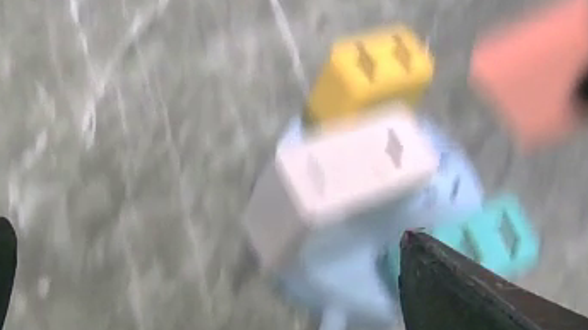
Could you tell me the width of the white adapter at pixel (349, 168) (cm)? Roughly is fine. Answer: About 3 centimetres.
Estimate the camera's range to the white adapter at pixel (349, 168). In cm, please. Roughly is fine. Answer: Around 22 centimetres.
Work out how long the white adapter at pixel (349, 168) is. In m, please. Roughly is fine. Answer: Best guess, 0.07 metres.
